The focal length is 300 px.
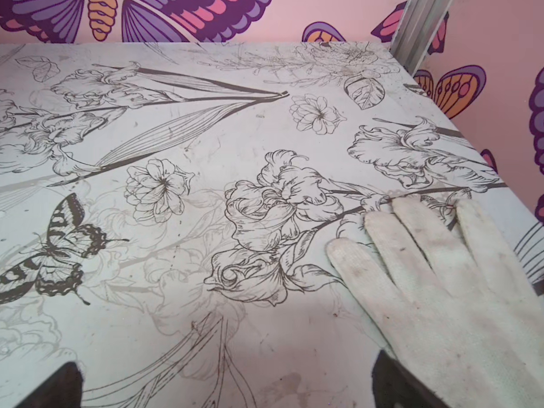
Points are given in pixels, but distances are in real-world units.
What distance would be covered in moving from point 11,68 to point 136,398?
361 mm

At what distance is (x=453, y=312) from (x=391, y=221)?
0.217ft

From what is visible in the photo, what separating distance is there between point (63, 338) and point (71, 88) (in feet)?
0.82

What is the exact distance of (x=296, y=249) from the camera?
21.2 centimetres

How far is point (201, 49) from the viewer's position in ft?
1.23

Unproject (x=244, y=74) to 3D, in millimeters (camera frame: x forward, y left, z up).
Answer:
(350, 34, 141)

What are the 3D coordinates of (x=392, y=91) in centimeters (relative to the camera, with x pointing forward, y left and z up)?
(36.4, -13.2, 11.8)

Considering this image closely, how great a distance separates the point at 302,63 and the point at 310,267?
0.27 meters

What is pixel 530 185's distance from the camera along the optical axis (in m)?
0.32

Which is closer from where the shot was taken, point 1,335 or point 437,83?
point 1,335

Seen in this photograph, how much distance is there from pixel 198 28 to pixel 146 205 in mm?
270

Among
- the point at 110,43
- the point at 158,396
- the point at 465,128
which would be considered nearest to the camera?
the point at 158,396

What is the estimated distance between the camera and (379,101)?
1.141 feet

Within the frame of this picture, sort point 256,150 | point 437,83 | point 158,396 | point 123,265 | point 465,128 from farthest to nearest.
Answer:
point 437,83
point 465,128
point 256,150
point 123,265
point 158,396

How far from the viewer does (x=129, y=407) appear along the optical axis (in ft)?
0.45

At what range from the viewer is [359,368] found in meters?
0.17

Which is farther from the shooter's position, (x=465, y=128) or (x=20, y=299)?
(x=465, y=128)

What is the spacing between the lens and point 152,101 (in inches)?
11.56

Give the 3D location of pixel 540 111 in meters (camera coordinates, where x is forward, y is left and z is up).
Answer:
(0.313, -0.240, 0.077)

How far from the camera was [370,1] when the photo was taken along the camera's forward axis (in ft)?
1.34

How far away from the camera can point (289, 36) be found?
41.5 centimetres

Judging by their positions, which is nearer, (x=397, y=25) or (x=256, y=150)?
(x=256, y=150)

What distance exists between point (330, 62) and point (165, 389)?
1.222 ft
